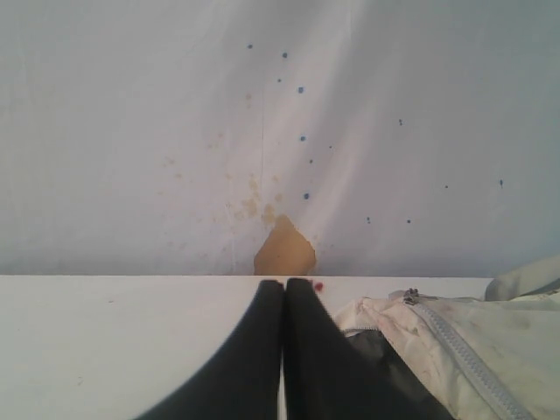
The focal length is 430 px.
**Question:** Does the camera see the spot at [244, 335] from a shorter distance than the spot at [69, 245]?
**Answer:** yes

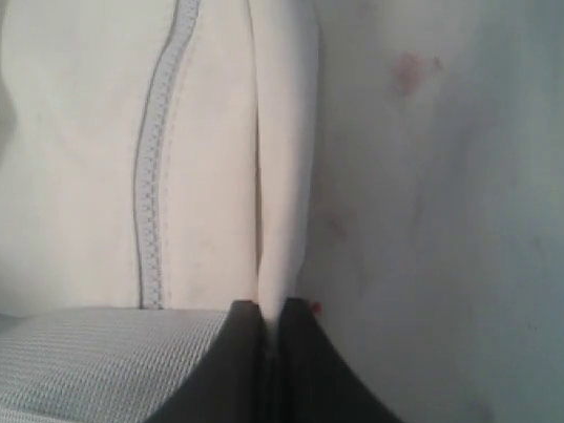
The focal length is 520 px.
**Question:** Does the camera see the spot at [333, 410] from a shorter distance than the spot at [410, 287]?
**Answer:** yes

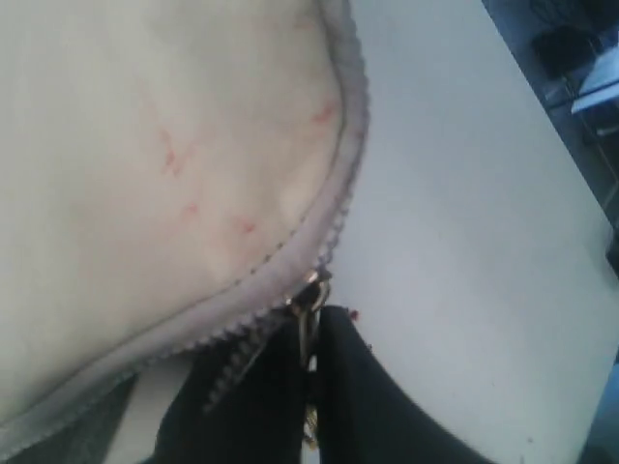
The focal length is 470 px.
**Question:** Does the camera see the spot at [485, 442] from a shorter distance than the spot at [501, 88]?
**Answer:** yes

